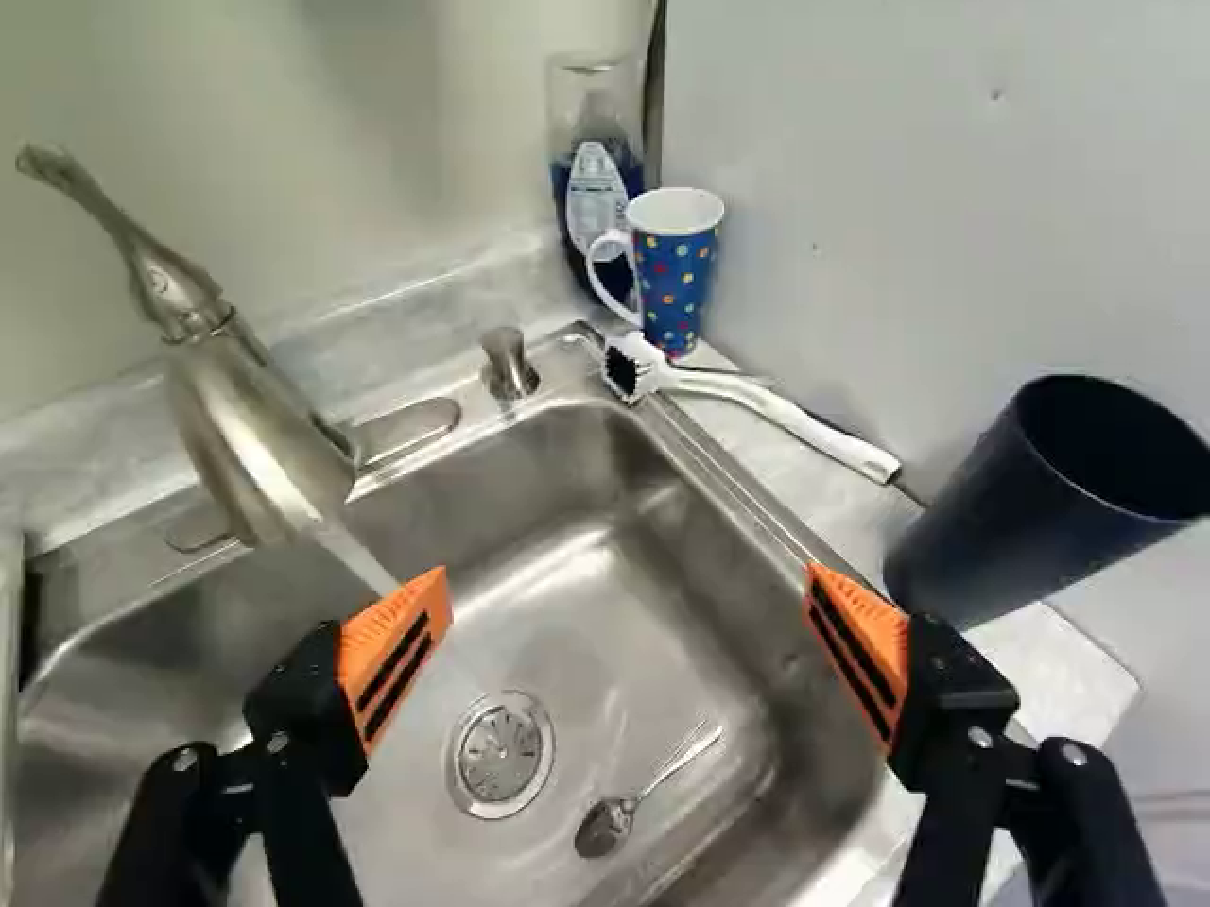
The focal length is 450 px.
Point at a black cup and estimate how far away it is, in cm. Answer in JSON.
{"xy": [1086, 471], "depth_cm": 24.2}
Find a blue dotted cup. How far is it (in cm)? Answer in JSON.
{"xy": [670, 244], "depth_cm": 38.7}
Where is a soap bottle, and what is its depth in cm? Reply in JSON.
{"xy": [594, 95], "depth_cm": 38.7}
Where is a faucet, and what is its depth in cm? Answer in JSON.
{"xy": [278, 471], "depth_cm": 18.6}
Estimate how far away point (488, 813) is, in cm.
44.1
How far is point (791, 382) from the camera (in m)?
0.44
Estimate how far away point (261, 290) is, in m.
0.39
